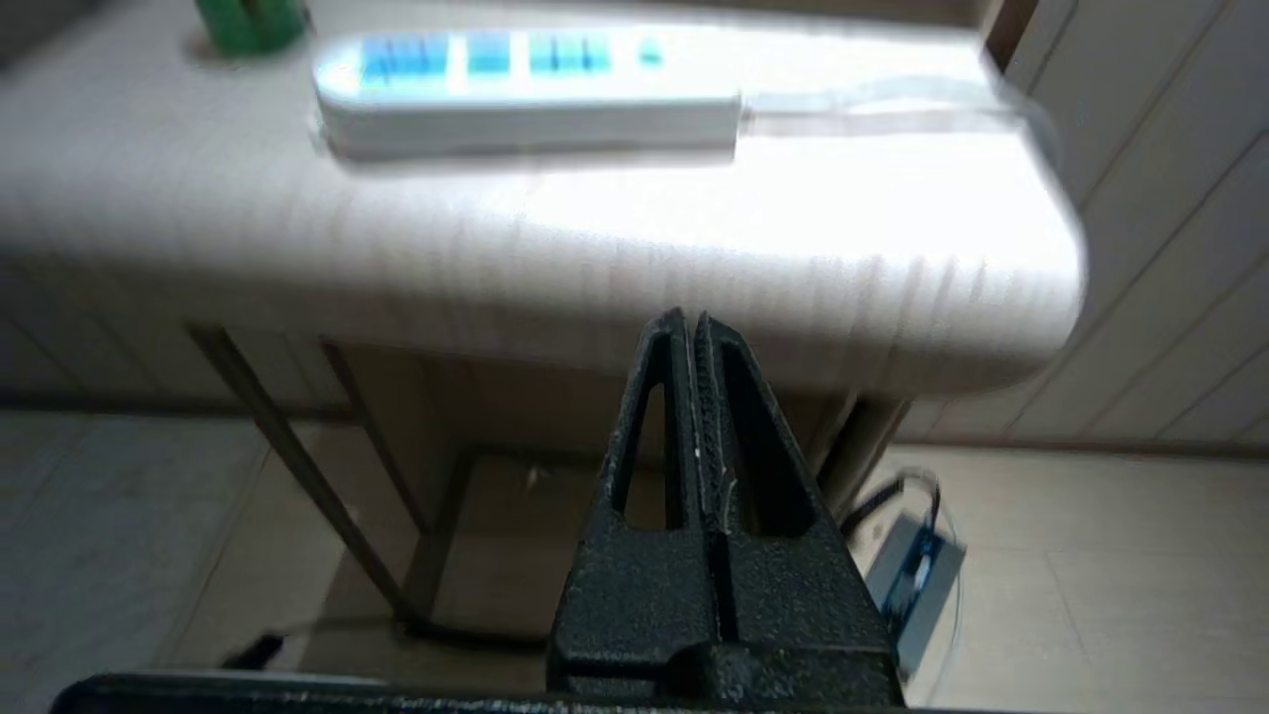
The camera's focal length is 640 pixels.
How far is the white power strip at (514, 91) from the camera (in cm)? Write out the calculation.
True size ≈ 16.4 cm
Edges: (318, 97), (736, 86)
Apparent size = sqrt((736 - 318)^2 + (97 - 86)^2) = 418 px
Depth = focal length * true size / apparent size = 640 * 16.4 / 418 = 25.1 cm
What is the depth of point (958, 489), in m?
1.081
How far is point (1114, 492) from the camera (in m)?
1.094
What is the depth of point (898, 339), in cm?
25.2
